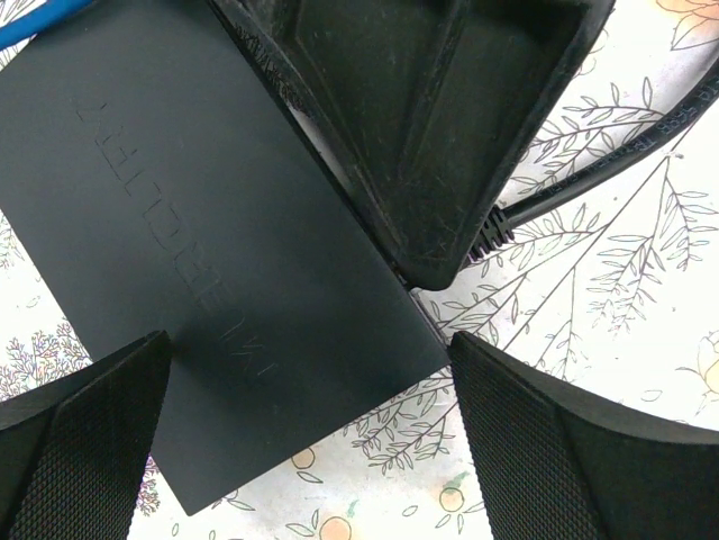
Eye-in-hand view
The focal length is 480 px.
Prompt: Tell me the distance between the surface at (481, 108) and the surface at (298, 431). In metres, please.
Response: About 0.100 meters.

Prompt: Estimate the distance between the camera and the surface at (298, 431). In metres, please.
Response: About 0.141 meters.

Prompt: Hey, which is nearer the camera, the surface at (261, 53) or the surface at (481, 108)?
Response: The surface at (481, 108).

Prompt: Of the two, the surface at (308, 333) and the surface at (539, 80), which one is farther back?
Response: The surface at (308, 333).

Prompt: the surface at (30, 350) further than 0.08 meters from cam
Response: Yes.

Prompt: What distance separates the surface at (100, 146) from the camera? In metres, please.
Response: About 0.148 meters.

